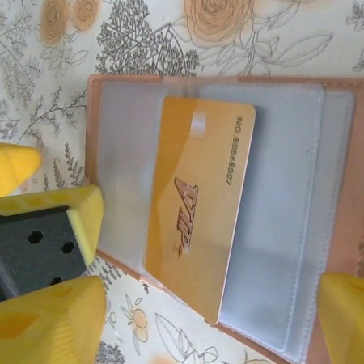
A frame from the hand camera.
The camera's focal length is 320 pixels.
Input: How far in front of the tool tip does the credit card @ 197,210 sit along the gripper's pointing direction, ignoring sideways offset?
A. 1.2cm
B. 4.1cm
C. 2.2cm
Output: B. 4.1cm
